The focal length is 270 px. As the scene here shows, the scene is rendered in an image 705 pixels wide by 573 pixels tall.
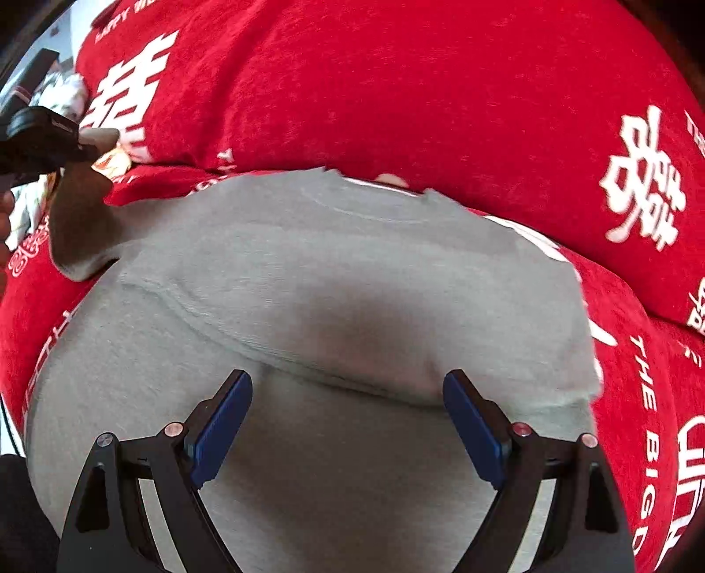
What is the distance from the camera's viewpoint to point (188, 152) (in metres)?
0.340

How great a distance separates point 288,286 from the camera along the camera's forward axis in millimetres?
181

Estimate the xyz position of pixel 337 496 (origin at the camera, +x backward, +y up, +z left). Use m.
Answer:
(-0.100, -0.089, 0.004)

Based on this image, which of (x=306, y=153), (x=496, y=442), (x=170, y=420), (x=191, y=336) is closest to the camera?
(x=496, y=442)

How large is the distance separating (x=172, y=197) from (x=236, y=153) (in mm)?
117

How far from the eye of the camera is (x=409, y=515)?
0.093m

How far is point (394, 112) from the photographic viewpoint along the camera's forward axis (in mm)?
228

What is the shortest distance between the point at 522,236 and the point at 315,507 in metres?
0.296

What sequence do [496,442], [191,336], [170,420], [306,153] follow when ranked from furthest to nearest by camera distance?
[306,153] > [191,336] > [170,420] > [496,442]

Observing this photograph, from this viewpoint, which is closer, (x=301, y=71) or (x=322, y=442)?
(x=322, y=442)

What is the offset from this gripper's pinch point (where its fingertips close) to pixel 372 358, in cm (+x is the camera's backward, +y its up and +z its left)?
(-1.6, 0.5, -1.3)

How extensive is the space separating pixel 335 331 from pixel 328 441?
0.063 m

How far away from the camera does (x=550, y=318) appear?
17.0 centimetres

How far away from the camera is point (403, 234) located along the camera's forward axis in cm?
22.9

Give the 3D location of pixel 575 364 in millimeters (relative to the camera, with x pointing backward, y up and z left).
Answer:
(-139, -46, -165)

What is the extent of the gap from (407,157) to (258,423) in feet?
0.933

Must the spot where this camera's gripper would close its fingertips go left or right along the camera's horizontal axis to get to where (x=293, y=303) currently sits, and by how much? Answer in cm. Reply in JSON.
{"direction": "left", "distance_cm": 3.4}

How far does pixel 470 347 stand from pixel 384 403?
0.217 feet

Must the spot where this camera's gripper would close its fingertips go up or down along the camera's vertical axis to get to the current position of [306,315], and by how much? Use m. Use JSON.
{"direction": "up", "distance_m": 0.027}

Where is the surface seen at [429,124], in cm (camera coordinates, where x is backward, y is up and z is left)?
(-22.4, 17.9, -8.5)

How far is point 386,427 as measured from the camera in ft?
0.400

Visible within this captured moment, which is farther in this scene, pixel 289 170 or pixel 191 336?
pixel 289 170

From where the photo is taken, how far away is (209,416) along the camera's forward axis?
7.6 cm

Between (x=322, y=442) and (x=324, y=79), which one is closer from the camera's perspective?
(x=322, y=442)

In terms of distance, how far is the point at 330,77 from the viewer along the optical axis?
0.220 metres

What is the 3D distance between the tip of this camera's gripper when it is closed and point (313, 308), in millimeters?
55

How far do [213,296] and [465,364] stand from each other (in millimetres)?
168
